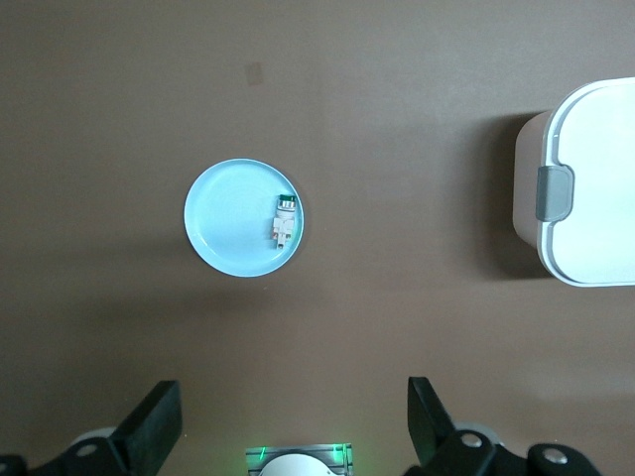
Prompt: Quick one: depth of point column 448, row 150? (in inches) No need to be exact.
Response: 23

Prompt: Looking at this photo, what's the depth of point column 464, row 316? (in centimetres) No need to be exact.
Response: 64

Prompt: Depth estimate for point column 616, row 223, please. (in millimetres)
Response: 442

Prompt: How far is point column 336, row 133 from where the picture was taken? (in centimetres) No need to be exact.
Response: 58

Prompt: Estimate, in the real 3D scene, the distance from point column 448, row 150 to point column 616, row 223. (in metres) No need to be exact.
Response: 0.23

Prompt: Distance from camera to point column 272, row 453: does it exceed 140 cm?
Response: nope

